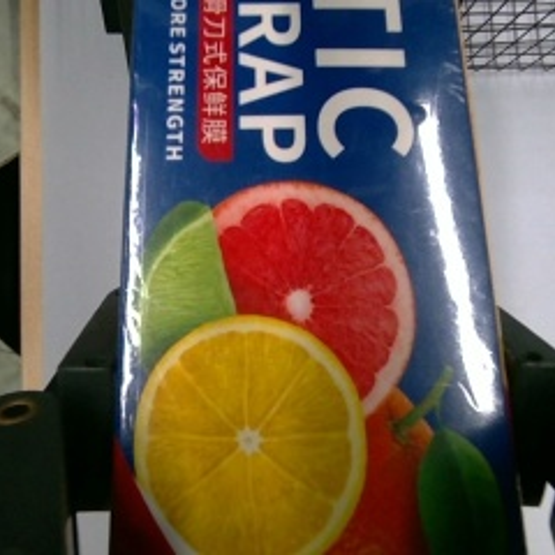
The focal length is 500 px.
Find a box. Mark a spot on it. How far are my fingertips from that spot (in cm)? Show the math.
Where the fingertips would meet: at (284, 306), depth ~ 11.2 cm
Box: at (315, 428), depth ~ 5.8 cm
Ahead = object depth - fingertip depth = 5.8 - 11.2 = -5.4 cm
Right of the fingertips ~ -0.1 cm
Down from the fingertips ~ 1.1 cm
Straight-line distance = sqrt(ahead**2 + right**2 + down**2) = sqrt((-5.4)**2 + (-0.1)**2 + 1.1**2) = 5.5 cm
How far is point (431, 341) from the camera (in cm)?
6.1
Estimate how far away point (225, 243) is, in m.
0.06
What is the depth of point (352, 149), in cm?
6.6
